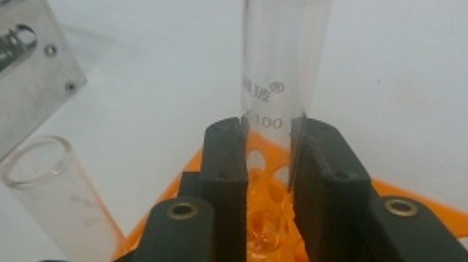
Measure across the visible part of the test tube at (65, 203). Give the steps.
True size ~ 1.4 cm
Endpoints: (37, 221), (92, 188)
Apparent size = sqrt((92 - 37)**2 + (221 - 188)**2) = 64 px
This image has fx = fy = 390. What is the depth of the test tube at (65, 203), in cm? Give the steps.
Depth = focal length * true size / apparent size = 390 * 1.4 / 64 = 8.5 cm
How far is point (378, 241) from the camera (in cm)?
6.8
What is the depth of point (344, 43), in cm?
27.8
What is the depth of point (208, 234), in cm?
6.7
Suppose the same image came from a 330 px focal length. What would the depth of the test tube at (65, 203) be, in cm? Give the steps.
Depth = focal length * true size / apparent size = 330 * 1.4 / 64 = 7.2 cm
